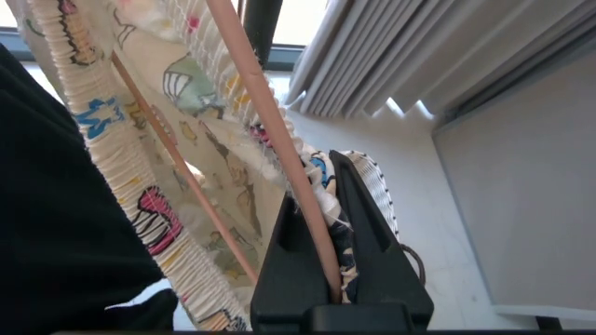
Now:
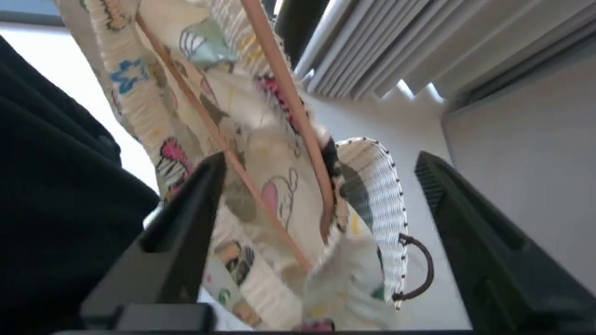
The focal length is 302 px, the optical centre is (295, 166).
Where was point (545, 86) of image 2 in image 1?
[526, 97]
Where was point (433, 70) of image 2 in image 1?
[420, 86]
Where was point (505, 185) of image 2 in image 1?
[497, 195]
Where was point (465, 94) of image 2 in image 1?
[453, 109]
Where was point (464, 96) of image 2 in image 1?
[452, 111]
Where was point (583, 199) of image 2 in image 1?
[573, 204]
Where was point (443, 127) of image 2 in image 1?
[434, 141]
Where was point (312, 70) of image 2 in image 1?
[304, 91]
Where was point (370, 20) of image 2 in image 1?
[353, 42]
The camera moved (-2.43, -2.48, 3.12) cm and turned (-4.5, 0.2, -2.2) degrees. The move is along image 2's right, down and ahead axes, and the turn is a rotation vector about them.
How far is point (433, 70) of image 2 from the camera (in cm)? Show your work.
In image 1: (420, 86)
Lens distortion: small
Corrected for the turn = (420, 86) rotated by (4.5, -0.2, 2.2) degrees = (425, 65)
Parallax in x = 425 - 433 = -8 px, too small to triangulate
Estimated depth ≈ 122.7 cm
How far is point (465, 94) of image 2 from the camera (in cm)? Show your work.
In image 1: (453, 109)
Lens distortion: small
Corrected for the turn = (453, 109) rotated by (4.5, -0.2, 2.2) degrees = (457, 90)
Parallax in x = 457 - 465 = -8 px, too small to triangulate
Estimated depth ≈ 139.0 cm
